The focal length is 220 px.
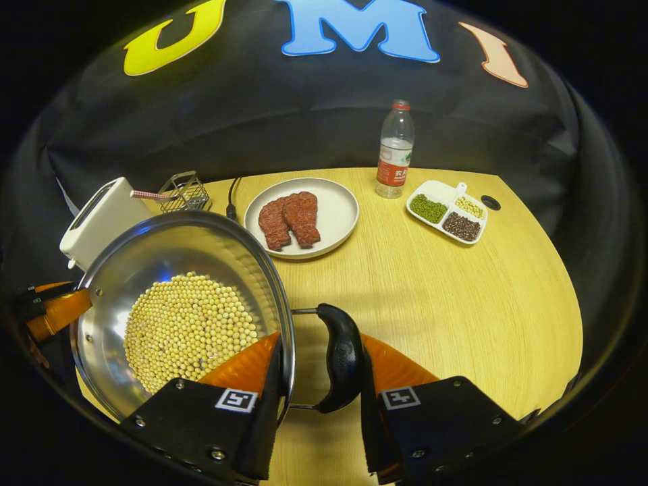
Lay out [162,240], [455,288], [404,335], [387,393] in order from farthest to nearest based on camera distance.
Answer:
[455,288]
[404,335]
[162,240]
[387,393]

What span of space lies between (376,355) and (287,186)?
413 millimetres

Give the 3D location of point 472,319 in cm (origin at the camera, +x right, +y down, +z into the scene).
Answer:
(21.9, 12.4, 24.3)

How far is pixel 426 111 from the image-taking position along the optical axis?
379 millimetres

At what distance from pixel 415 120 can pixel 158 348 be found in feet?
2.15

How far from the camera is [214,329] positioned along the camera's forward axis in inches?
6.83

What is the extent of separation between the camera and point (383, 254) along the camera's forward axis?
0.34 meters

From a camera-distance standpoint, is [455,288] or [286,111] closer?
[455,288]

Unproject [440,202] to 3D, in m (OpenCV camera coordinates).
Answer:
(0.242, -0.097, 0.397)

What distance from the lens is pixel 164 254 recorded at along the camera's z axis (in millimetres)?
200

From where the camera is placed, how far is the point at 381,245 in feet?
1.16

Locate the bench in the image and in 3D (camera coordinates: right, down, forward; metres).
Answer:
[455, 291], at (0.201, 0.081, 0.279)

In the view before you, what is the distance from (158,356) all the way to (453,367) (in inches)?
13.81

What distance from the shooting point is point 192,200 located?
1.421 feet

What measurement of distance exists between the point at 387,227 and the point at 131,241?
0.39 meters

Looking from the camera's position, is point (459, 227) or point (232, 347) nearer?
point (232, 347)

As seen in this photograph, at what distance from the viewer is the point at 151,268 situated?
0.650 feet

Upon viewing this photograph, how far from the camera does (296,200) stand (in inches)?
15.45
